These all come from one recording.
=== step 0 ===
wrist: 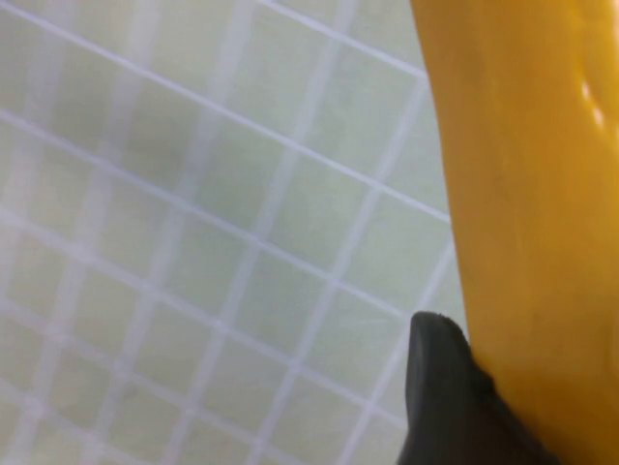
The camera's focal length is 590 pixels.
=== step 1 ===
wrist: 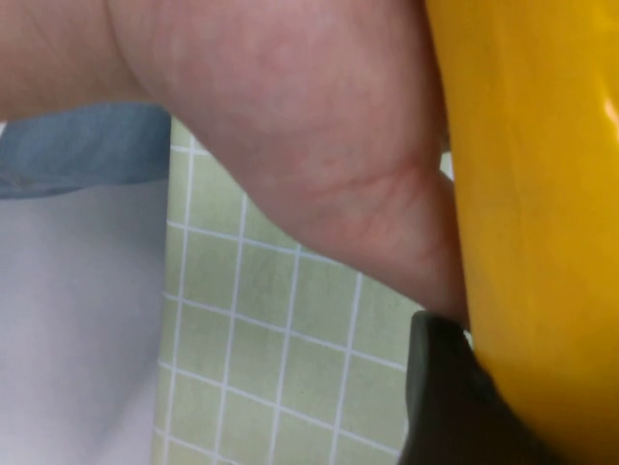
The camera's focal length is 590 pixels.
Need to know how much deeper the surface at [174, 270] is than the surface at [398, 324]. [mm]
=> My estimate is 77 millimeters.
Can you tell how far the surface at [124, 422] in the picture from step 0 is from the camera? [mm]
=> 321 millimeters from the camera.
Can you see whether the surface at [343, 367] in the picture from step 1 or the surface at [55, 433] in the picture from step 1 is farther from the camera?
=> That's the surface at [55, 433] in the picture from step 1.
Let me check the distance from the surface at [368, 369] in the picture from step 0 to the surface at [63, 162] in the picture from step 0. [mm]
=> 181 millimeters or so.
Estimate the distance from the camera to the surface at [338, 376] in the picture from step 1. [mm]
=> I'd estimate 343 millimeters.
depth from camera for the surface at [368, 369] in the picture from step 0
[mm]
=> Maybe 278 millimeters.
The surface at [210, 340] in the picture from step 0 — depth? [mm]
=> Its depth is about 296 millimeters.
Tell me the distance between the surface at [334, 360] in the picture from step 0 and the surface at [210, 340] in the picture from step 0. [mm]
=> Somewhere around 64 millimeters.
